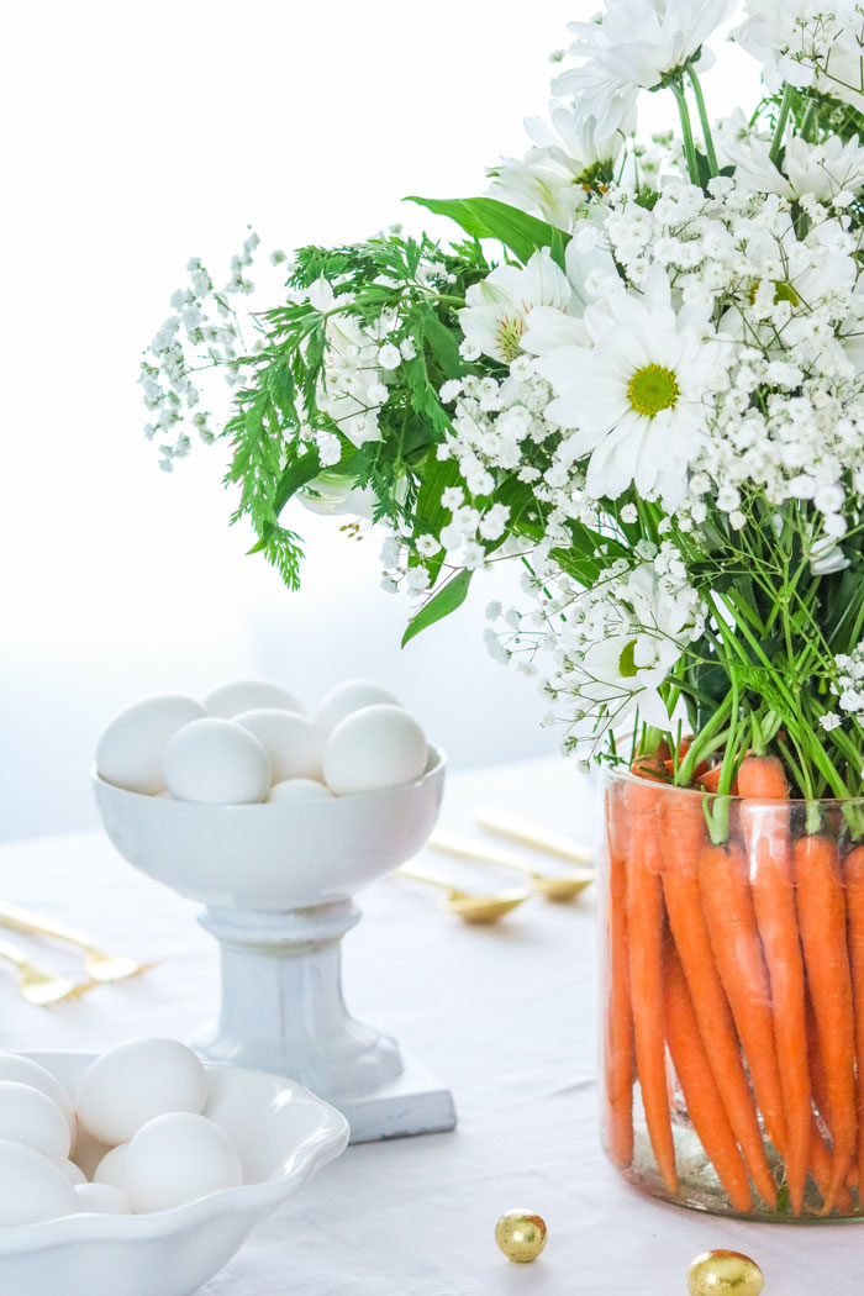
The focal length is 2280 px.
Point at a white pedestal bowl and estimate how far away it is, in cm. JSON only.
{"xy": [291, 931], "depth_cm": 103.2}
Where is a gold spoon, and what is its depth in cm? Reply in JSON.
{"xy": [509, 860], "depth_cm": 136.2}
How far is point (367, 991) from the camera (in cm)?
117.0
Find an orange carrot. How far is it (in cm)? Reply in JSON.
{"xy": [778, 947], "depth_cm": 89.9}
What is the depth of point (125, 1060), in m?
0.905
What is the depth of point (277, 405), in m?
0.861
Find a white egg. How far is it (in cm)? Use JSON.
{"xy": [138, 1088], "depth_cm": 89.9}
